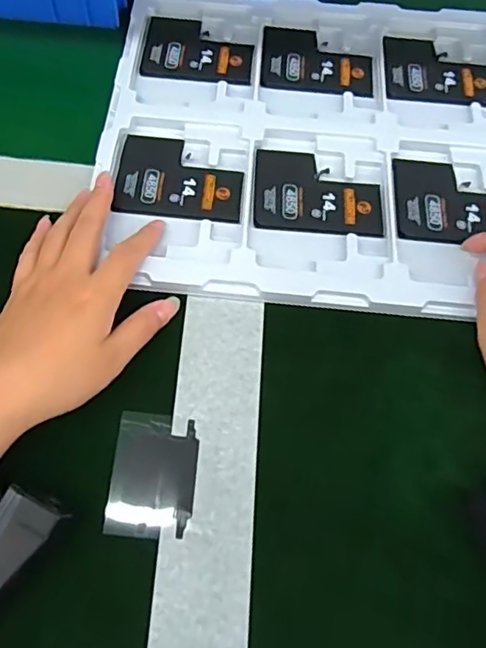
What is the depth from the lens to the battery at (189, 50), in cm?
47.4
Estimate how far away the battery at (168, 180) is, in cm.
41.3
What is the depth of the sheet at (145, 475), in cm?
32.7
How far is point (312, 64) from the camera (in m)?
0.466
